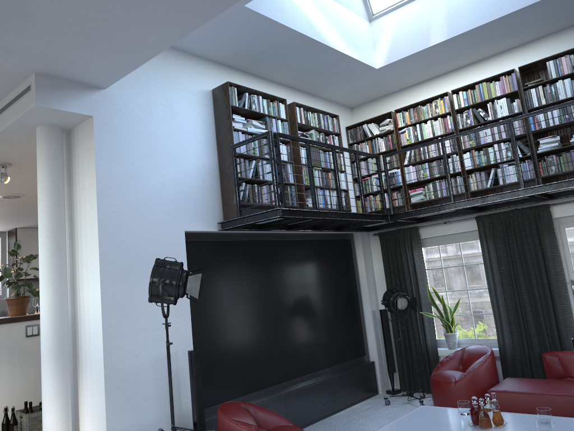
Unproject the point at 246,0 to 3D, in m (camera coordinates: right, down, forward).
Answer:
(-0.40, -1.92, 4.89)

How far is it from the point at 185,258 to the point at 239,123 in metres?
1.69

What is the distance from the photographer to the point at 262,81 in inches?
265

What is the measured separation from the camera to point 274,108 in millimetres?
6411

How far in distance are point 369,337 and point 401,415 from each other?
1.54 metres

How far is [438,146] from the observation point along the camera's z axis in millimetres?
7038

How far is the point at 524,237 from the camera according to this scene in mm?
6330

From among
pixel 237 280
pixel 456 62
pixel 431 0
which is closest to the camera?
pixel 237 280

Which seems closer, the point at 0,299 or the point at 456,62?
the point at 456,62

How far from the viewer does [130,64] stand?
4452mm

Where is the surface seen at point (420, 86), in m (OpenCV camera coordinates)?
(2.03, -1.66, 7.56)

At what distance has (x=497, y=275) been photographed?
654cm

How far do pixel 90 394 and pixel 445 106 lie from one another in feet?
18.5

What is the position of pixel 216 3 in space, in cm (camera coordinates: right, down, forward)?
(-52, -141, 365)

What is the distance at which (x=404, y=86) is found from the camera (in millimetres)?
7620

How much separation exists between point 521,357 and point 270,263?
3.40m

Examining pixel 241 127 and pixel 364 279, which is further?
pixel 364 279

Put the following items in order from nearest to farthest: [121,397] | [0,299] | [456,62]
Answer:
[121,397] → [456,62] → [0,299]

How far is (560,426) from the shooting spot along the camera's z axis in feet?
14.6

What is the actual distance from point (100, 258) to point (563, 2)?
565cm

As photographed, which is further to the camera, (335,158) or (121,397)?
(335,158)

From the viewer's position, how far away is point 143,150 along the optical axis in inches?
201

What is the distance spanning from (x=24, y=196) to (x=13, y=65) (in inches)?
159
